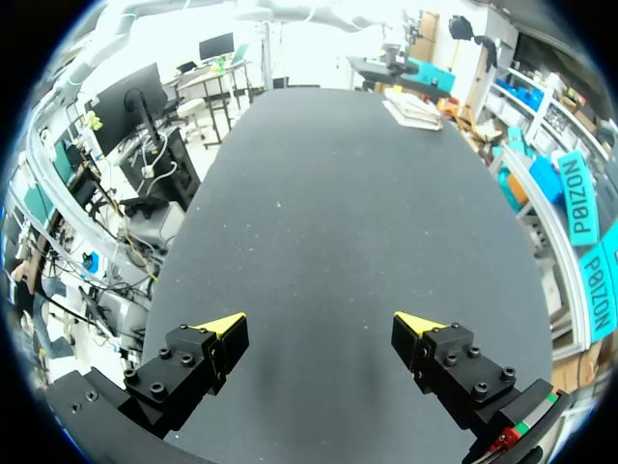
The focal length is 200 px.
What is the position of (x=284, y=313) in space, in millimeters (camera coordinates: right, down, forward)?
(-39, 79, 212)

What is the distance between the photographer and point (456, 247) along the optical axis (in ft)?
0.877

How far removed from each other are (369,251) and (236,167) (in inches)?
10.90

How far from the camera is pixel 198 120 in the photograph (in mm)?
2095

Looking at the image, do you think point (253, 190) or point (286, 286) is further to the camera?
point (253, 190)

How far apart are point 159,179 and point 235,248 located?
3.752 feet

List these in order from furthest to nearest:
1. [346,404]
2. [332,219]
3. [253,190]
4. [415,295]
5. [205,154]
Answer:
[205,154], [253,190], [332,219], [415,295], [346,404]

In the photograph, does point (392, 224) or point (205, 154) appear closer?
point (392, 224)

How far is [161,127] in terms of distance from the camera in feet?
6.715

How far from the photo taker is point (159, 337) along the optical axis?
178 millimetres

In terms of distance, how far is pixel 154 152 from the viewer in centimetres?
80.2

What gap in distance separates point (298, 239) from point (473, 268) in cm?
26.7

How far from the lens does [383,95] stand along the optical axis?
2.081 feet

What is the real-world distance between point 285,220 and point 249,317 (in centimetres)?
13.6

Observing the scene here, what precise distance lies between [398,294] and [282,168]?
0.271 metres

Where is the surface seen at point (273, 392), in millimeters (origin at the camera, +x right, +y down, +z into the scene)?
(-47, 156, 164)

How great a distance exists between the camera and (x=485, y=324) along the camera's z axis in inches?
7.94

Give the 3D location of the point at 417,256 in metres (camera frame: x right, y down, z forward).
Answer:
(0.133, 0.022, 0.257)

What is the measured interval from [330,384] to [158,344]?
213 millimetres

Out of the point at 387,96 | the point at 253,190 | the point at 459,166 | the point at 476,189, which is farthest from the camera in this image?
the point at 387,96

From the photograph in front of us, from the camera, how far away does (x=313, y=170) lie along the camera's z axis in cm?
33.8

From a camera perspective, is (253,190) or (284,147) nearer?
(253,190)

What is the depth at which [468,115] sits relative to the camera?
225.5cm
